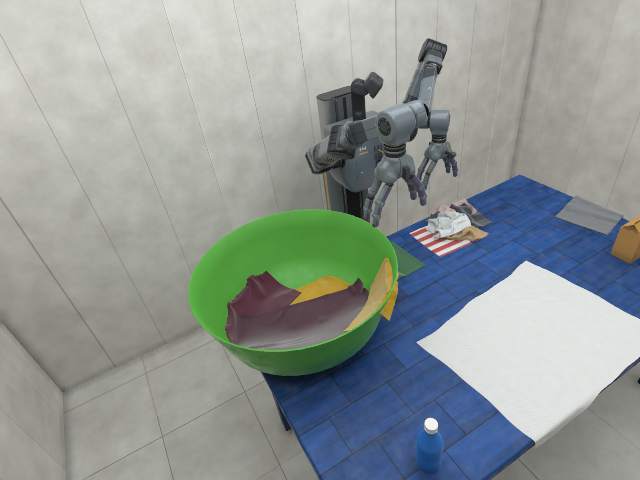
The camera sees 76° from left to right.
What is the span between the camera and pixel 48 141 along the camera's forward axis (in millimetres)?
1729

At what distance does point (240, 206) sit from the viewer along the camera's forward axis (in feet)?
7.678

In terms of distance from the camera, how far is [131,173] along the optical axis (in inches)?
77.07

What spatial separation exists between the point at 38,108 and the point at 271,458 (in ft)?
5.958

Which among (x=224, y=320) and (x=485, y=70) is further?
(x=485, y=70)

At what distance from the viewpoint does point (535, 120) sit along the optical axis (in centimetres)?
309.4

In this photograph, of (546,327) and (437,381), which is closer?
(437,381)

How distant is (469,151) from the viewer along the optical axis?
10.148ft

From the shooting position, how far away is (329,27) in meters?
2.094

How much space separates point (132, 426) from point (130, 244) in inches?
37.16

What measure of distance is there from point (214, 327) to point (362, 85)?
44.74 inches

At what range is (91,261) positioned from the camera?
206.6cm

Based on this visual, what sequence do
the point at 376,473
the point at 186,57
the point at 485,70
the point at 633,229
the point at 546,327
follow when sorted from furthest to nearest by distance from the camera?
the point at 485,70 → the point at 186,57 → the point at 633,229 → the point at 546,327 → the point at 376,473

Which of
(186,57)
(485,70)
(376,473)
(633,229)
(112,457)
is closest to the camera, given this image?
(376,473)

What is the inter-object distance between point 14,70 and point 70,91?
7.42 inches

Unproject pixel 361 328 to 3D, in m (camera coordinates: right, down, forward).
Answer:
(0.121, 0.259, 1.199)

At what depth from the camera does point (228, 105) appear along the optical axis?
2030mm

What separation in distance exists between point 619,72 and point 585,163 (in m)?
0.625

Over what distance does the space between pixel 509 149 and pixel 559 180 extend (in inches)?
17.79

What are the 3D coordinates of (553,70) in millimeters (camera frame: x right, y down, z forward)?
(1611, -1169, 2828)

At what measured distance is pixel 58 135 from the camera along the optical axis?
68.36 inches

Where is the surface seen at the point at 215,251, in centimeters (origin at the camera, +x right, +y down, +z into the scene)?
(-40.3, 4.4, 158.0)

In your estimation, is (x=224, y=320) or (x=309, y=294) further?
(x=309, y=294)
